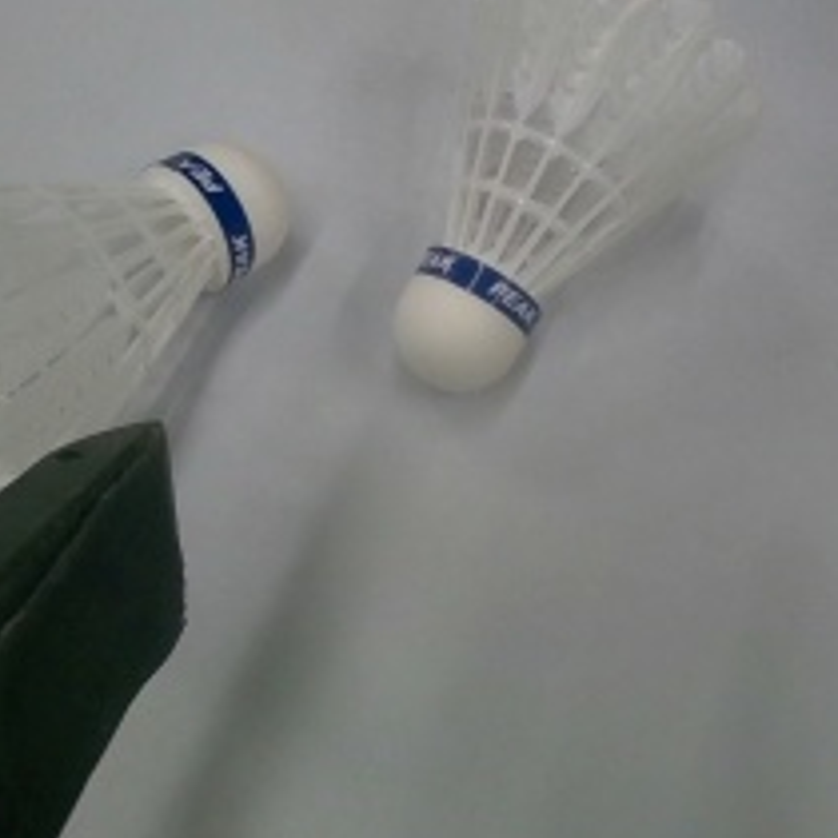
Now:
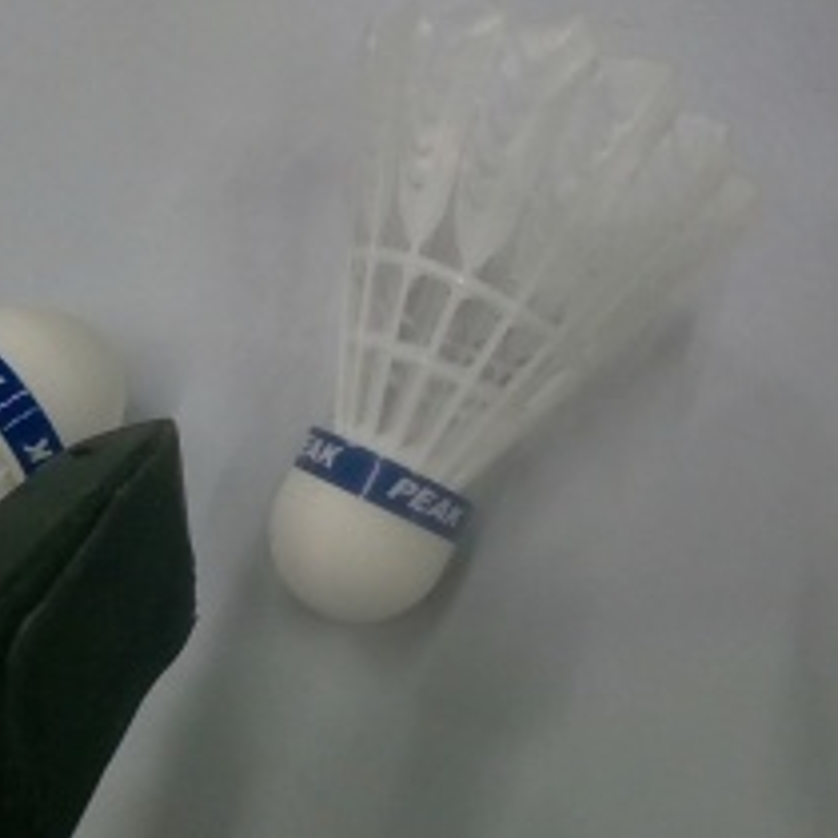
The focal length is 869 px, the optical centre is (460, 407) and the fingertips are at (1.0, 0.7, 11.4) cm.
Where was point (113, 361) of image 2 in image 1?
[283, 194]
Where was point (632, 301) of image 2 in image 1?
[669, 173]
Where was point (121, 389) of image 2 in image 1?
[288, 216]
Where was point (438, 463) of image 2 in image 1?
[523, 276]
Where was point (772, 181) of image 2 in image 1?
[776, 108]
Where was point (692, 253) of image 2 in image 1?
[715, 141]
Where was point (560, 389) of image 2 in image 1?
[614, 232]
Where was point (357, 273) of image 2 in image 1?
[473, 137]
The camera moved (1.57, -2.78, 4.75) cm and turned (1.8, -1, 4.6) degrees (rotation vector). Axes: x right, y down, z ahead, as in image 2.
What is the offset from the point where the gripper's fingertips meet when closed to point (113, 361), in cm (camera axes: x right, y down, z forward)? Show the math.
In image 1: (283, 194)
Lens distortion: small
With the camera's turn undone = (283, 194) rotated by (-1.8, 1, -4.6) degrees = (285, 237)
Disparity in x = 285 - 113 = 172 px
Pixels from centre = 285 - 460 = -175 px
Depth = (focal length * move right - pixels from centre * move ahead) / disparity = (869 * 1.57 - (-175) * 4.75) / 172 = (1364.33 - (-831.25)) / 172 = 2195.58 / 172 = 12.8 cm
Right of the camera = (x - centre x) * depth / focal length = (113 - 460) * 12.8 / 869 = -5.1 cm
Down from the camera = (y - centre y) * depth / focal length = (361 - 407) * 12.8 / 869 = -0.7 cm
Offset = (right, down, depth) - fingertips = (-5.1, -0.7, 12.8) - (1.0, 0.7, 11.4) = (-6.1, -1.4, 1.4) cm
Between the fingers? no
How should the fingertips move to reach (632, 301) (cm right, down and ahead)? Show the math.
In image 1: (669, 173)
Lens distortion: small
With the camera's turn undone = (669, 173) rotated by (-1.8, 1, -4.6) degrees = (665, 185)
Disparity in y = 185 - 301 = -116 px
Pixels from centre = 185 - 407 = -222 px
Depth = (focal length * move down - pixels from centre * move ahead) / disparity = (869 * (-2.78) - (-222) * 4.75) / (-116) = (-2415.82 - (-1054.5)) / (-116) = -1361.32 / (-116) = 11.7 cm
Right of the camera = (x - centre x) * depth / focal length = (632 - 460) * 11.7 / 869 = 2.3 cm
Down from the camera = (y - centre y) * depth / focal length = (301 - 407) * 11.7 / 869 = -1.4 cm
Offset = (right, down, depth) - fingertips = (2.3, -1.4, 11.7) - (1.0, 0.7, 11.4) = (1.3, -2.1, 0.3) cm
Between the fingers? no
